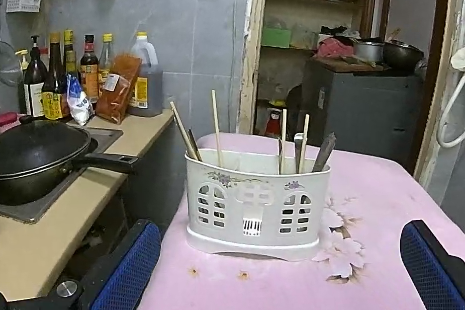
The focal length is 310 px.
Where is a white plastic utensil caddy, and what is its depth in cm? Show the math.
Location: (243, 208)
Endpoints: (187, 198), (322, 211)
Span in the image = sqrt((322 - 187)^2 + (211 - 198)^2) = 136 px
Real span ≈ 17.7 cm
Depth = focal length * real span / span in the image = 310 * 17.7 / 136 = 40.3 cm
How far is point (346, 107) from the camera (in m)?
1.388
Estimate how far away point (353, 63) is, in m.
1.472
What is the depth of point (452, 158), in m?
1.092
